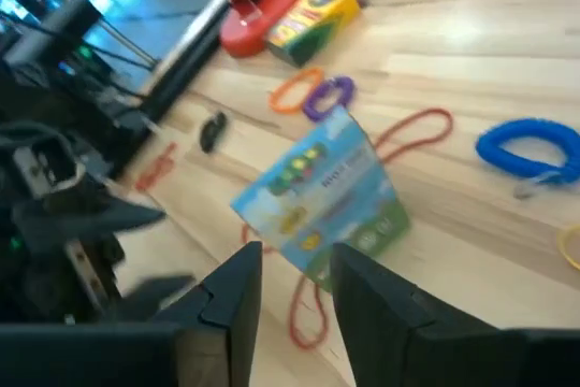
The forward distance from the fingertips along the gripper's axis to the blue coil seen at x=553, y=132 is 4.2 in.
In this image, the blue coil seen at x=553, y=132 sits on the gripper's right.
